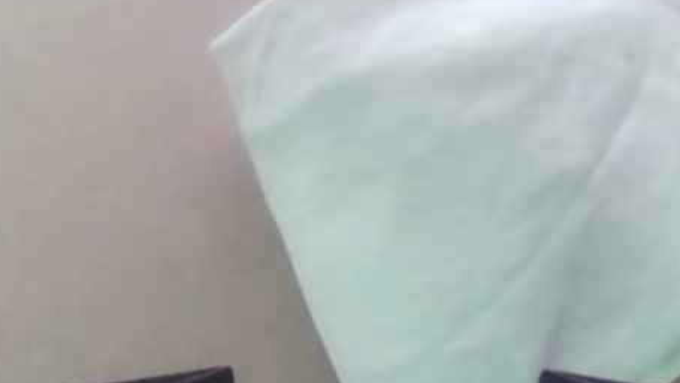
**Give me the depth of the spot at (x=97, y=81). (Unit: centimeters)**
~15.5 centimeters.

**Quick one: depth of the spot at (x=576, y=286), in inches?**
~4.1 inches.

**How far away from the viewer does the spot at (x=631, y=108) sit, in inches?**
~4.3 inches.

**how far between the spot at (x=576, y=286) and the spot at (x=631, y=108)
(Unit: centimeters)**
~4.6 centimeters.

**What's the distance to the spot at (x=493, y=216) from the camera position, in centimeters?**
~10.2 centimeters.

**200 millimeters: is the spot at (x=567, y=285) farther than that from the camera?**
No.

